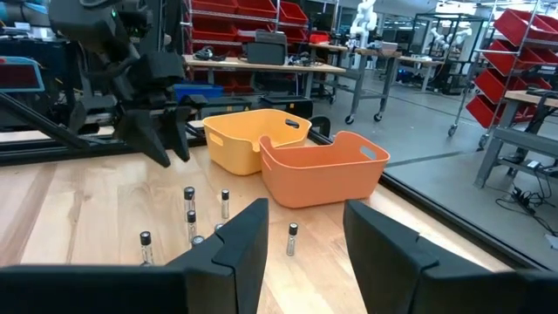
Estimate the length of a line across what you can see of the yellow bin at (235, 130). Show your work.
Real size ≈ 20.4 cm
Opposite edges: (208, 149), (307, 132)
Size in the image = √((307 - 208)² + (149 - 132)²) = 100 px
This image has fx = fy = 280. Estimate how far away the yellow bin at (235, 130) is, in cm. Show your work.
Depth = focal length · real size / size in the image = 280 · 20.4 / 100 = 57.1 cm
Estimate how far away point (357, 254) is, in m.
0.091
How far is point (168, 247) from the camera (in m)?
0.345
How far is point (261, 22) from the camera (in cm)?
357.2
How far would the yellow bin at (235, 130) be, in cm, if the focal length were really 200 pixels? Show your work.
Depth = focal length · real size / size in the image = 200 · 20.4 / 100 = 40.8 cm
